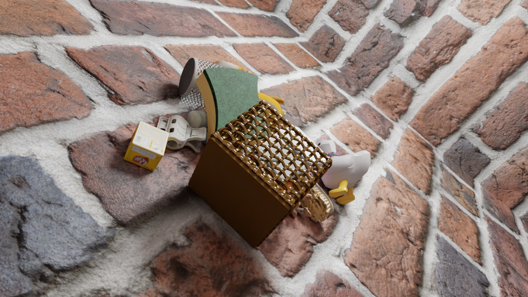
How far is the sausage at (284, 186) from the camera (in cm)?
120.5
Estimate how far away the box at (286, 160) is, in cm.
122.7
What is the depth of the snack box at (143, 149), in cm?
98.2
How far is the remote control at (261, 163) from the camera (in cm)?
122.2
